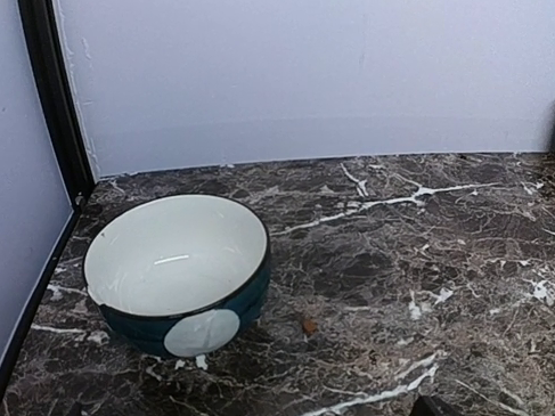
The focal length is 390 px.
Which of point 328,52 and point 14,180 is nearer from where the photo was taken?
point 14,180

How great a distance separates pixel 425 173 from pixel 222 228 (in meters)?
0.264

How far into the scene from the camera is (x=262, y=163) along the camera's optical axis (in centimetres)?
44.2

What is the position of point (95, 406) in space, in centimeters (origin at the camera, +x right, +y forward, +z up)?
(-10.6, 19.2, -11.7)

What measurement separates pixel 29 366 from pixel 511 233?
41.2 cm

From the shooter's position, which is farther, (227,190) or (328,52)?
(328,52)

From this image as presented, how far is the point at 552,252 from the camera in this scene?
298 millimetres

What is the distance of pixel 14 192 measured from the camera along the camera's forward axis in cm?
31.4

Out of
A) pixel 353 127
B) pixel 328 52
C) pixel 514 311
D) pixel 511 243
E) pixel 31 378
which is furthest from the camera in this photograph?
pixel 353 127

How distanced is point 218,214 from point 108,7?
0.285 m

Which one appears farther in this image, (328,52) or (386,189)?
(328,52)

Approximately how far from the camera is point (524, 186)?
39.7 cm

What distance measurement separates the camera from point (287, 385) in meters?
0.210

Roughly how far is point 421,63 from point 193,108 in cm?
27.8

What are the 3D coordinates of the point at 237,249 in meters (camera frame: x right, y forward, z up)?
(-0.026, 0.250, -0.026)

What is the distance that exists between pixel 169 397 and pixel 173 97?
1.080 ft

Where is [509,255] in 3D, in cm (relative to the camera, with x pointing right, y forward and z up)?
(20.2, 29.8, -3.9)

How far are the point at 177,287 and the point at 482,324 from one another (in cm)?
21.3

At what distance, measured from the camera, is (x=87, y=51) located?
1.254 feet

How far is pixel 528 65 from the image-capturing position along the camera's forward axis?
1.452ft

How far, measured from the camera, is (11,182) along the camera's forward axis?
31.0cm

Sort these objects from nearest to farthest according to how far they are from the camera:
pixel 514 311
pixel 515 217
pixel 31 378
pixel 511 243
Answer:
1. pixel 31 378
2. pixel 514 311
3. pixel 511 243
4. pixel 515 217

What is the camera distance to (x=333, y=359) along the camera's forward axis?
0.739ft
